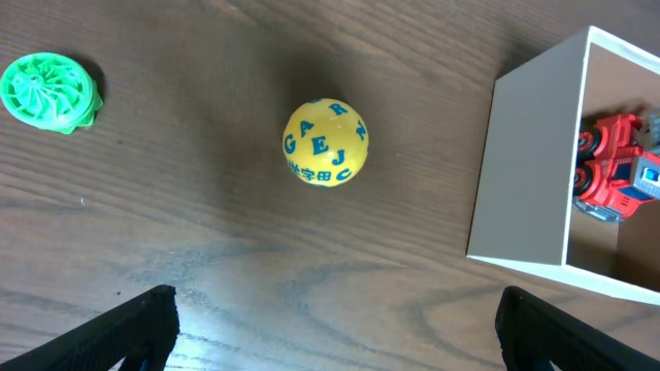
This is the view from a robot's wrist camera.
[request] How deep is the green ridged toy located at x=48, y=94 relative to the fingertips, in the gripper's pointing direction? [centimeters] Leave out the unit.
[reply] 15.4
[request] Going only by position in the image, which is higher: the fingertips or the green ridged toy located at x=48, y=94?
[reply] the green ridged toy located at x=48, y=94
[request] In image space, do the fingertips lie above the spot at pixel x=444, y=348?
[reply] yes
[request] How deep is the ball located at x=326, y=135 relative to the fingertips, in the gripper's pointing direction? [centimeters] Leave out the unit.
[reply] 14.8
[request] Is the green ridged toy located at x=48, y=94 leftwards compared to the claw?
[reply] yes
